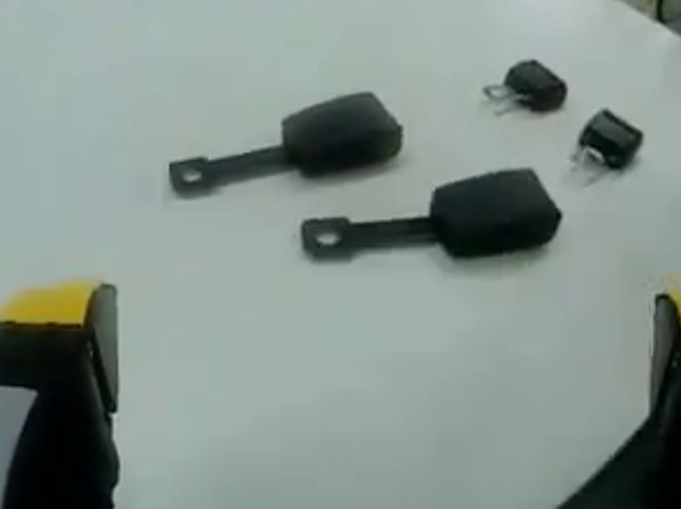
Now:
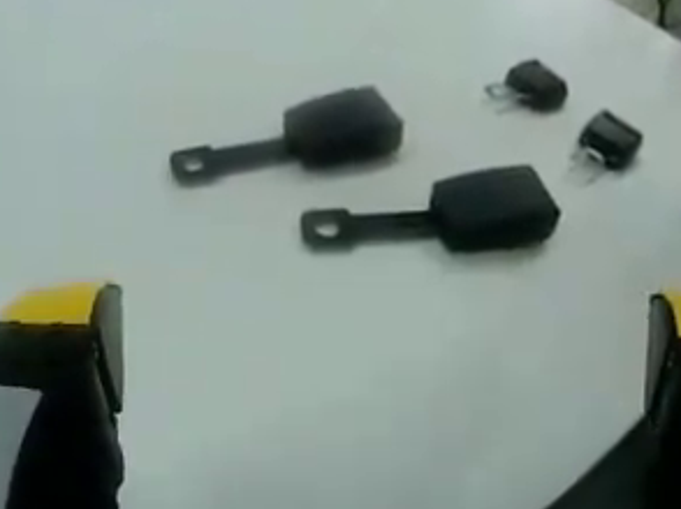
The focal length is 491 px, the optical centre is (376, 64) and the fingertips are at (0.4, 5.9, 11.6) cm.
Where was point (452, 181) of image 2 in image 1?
[453, 187]
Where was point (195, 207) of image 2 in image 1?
[193, 215]
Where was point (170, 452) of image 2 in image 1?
[167, 451]
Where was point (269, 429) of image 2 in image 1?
[266, 432]
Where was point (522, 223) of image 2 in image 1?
[523, 227]
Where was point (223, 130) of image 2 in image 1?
[220, 139]
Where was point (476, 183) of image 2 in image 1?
[476, 188]
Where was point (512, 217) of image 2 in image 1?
[513, 221]
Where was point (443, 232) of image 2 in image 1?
[444, 238]
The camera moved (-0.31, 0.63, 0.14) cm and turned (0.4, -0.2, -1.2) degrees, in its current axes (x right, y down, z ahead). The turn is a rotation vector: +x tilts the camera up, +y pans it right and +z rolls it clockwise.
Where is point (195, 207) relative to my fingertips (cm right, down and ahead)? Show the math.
In image 1: (193, 215)
Lens distortion: too large to triangulate
Estimated depth ≈ 26.6 cm
Right of the camera ≈ -10.6 cm
Down from the camera ≈ 8.4 cm
From the fingertips = (right, down, depth) − fingertips = (-10.6, 8.4, 26.6) − (0.4, 5.9, 11.6) = (-11.0, 2.5, 15.0) cm
Between the fingers? no
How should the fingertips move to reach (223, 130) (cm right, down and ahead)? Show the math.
In image 1: (220, 139)
Lens distortion: small
Corrected for the turn = (220, 139) rotated by (-0.4, 0.2, 1.2) degrees = (220, 139)
Disparity in y = 139 − 130 = 9 px, too small to triangulate
Estimated depth ≈ 33.2 cm
Right of the camera ≈ -10.8 cm
Down from the camera ≈ 4.7 cm
From the fingertips = (right, down, depth) − fingertips = (-10.8, 4.7, 33.2) − (0.4, 5.9, 11.6) = (-11.2, -1.2, 21.6) cm
Between the fingers? no
